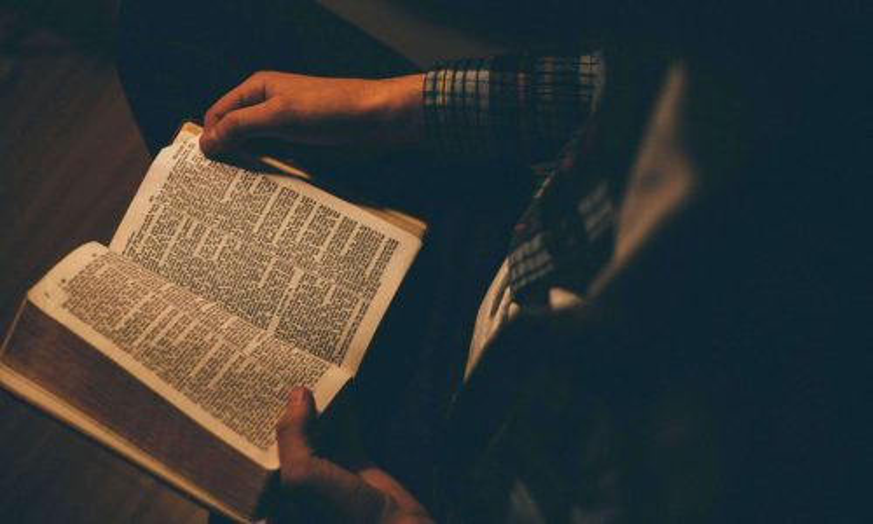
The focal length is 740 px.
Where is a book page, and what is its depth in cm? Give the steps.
Position in the image: (185, 348)
Edges: (49, 275), (322, 407)
Span in pixels = √((322 − 49)² + (407 − 275)²) = 303 px
True span ≈ 19.0 cm
Depth = focal length × true span / span in pixels = 740 × 19.0 / 303 = 46.4 cm
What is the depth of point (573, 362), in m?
0.39
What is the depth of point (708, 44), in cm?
31.2
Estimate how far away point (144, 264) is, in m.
0.49
